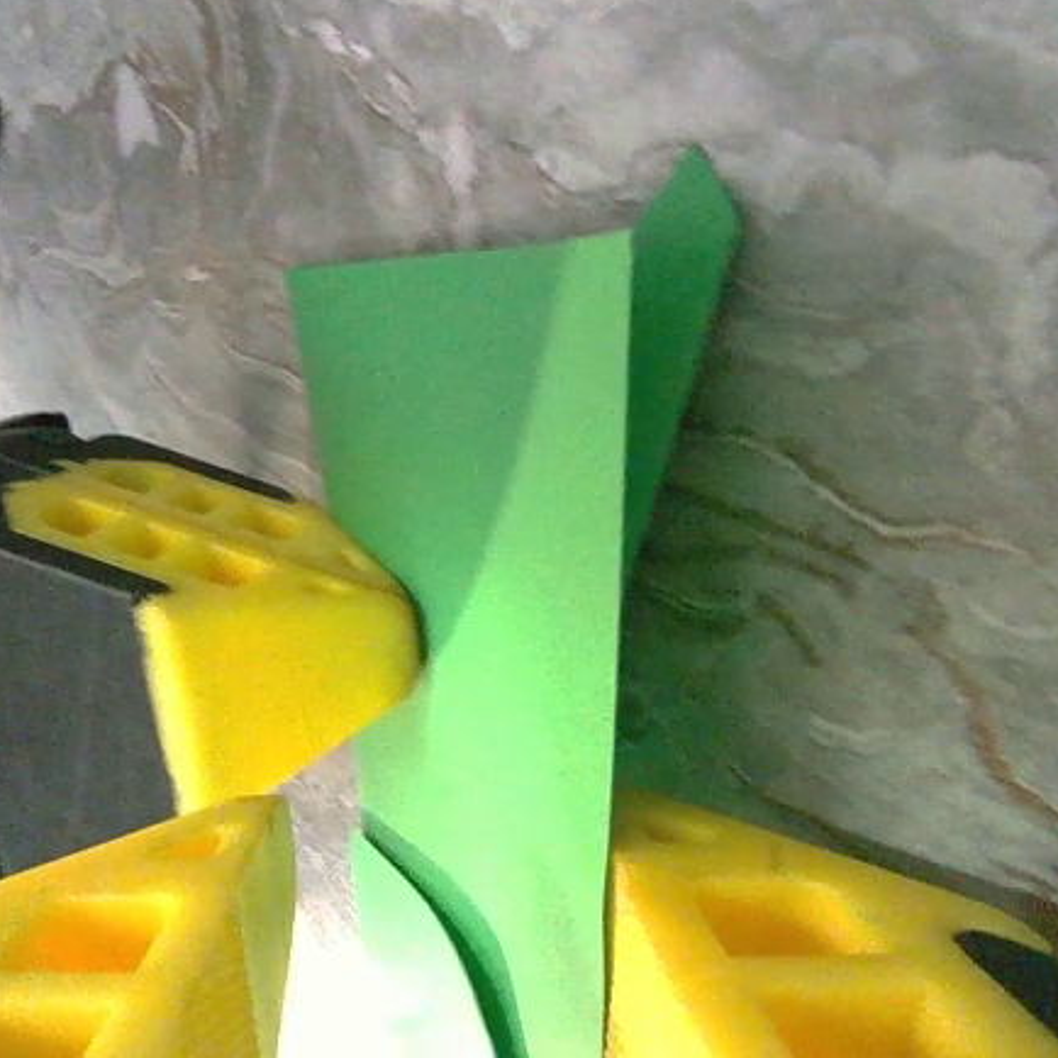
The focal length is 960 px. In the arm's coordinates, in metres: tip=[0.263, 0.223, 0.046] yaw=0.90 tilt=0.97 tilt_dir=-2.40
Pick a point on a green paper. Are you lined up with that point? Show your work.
Green paper: pixel (471, 376)
Spot straight below the gripper: (654, 727)
Offset right in the picture ≈ -0.025 m
Offset up in the picture ≈ 0.039 m
Picture right, in the arm's axes = (cos(yaw), sin(yaw)) = (cos(0.90), sin(0.90)) = (0.622, 0.783)
Picture up, in the arm's axes = (-sin(yaw), cos(yaw)) = (-0.783, 0.622)
Move = offset right · picture right + offset up · picture up = -0.025 · (0.622, 0.783) + 0.039 · (-0.783, 0.622) = (-0.046, 0.005) m
Target = tip + move = (0.263, 0.223) + (-0.046, 0.005) = (0.217, 0.228) m
Distance to move = √((-0.046)² + 0.005²) = 0.046 m
Lined up (within 0.02 m)? 0.046 ≥ 0.02, so no
